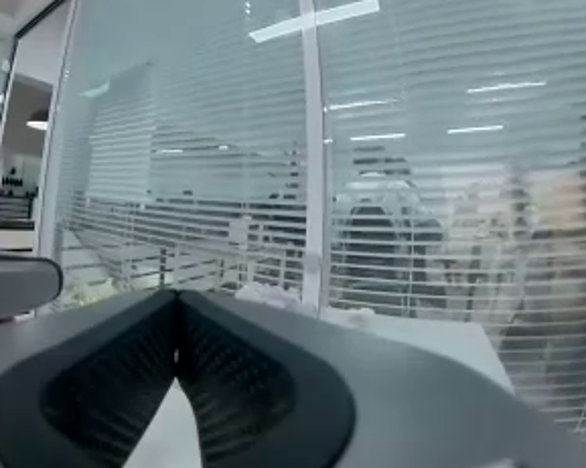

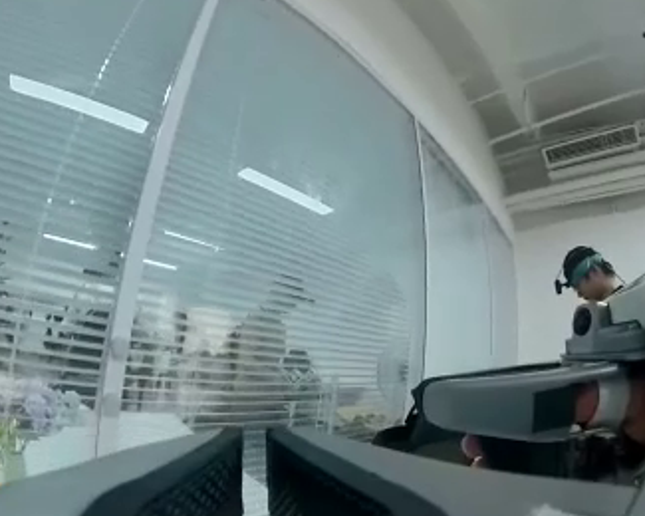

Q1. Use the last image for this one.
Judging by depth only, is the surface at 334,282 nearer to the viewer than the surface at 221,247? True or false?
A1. false

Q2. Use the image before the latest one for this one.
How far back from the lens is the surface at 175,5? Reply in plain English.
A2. The z-distance from the camera to the surface at 175,5 is 69.1 centimeters.

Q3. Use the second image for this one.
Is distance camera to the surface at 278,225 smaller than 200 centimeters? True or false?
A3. true

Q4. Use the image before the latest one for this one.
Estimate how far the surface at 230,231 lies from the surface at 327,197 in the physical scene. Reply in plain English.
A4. A straight line from the surface at 327,197 to the surface at 230,231 would be 22.2 centimeters long.

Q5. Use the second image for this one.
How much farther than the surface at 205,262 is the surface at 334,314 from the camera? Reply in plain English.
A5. Depth-wise, the surface at 334,314 exceeds the surface at 205,262 by 25.2 centimeters.

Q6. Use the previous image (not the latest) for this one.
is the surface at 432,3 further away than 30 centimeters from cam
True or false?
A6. true

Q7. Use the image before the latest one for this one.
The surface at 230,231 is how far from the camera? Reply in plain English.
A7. Along the camera's viewing axis, the surface at 230,231 is 67.2 centimeters out.

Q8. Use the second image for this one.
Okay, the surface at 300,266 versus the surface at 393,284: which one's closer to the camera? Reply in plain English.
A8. In the depth comparison of the surface at 300,266 and the surface at 393,284, the closer one is the surface at 300,266.

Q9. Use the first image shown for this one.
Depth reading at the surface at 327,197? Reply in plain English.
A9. The depth of the surface at 327,197 is 59.8 centimeters.

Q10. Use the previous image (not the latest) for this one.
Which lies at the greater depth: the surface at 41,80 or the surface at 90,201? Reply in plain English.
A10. In terms of distance to the camera, between the surface at 41,80 and the surface at 90,201 the larger belongs to the surface at 41,80.

